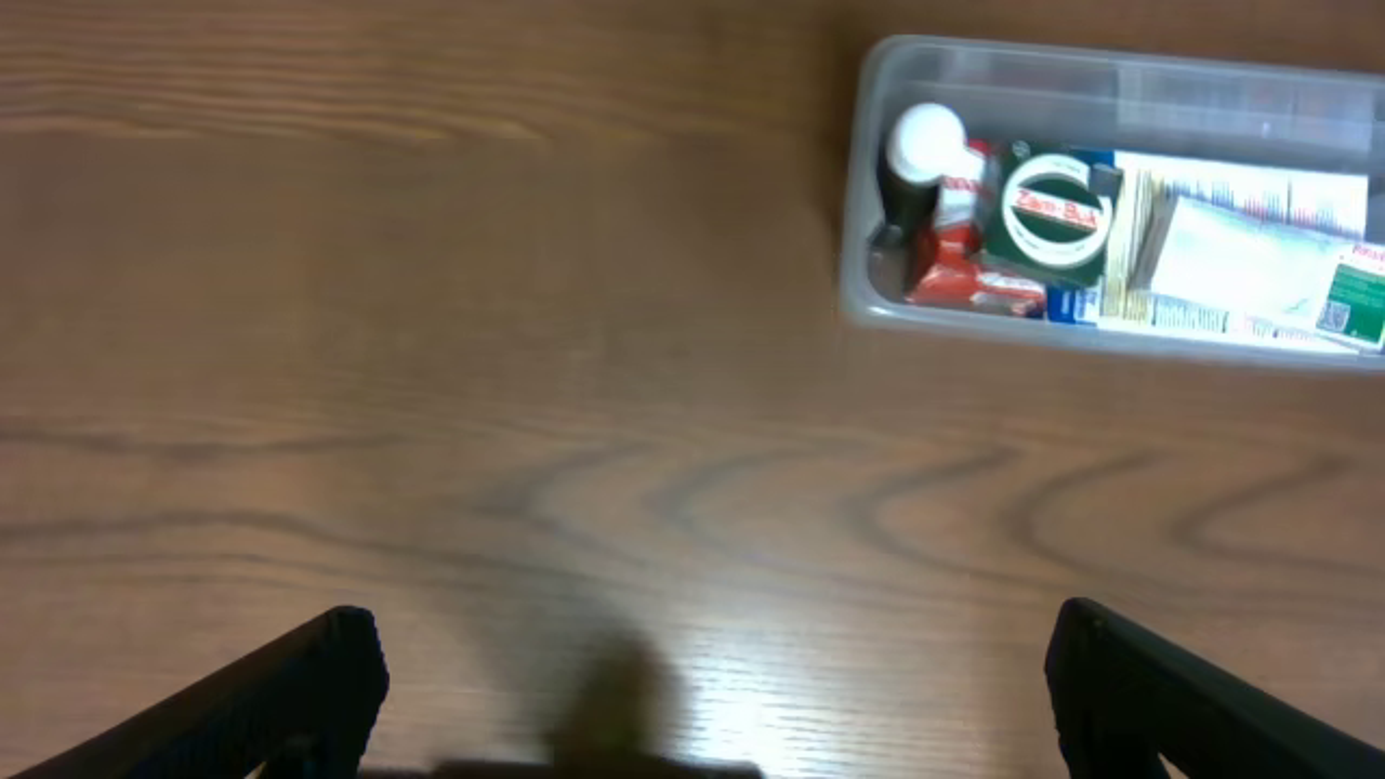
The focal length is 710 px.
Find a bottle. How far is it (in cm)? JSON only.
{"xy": [925, 141], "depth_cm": 30.4}
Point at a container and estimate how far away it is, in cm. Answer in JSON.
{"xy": [1286, 117], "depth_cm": 34.6}
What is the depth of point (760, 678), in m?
0.41
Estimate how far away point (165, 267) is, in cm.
43.2
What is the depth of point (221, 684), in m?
0.07
